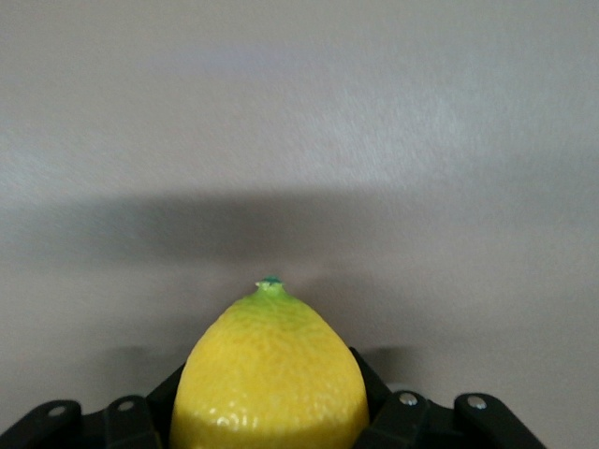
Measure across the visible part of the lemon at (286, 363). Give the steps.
Real size ≈ 5.5 cm
Endpoints: (186, 363), (356, 363)
Apparent size = 356 - 186 = 170 px
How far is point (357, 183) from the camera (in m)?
0.142
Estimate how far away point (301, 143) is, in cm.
14.0
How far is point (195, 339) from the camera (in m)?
0.151
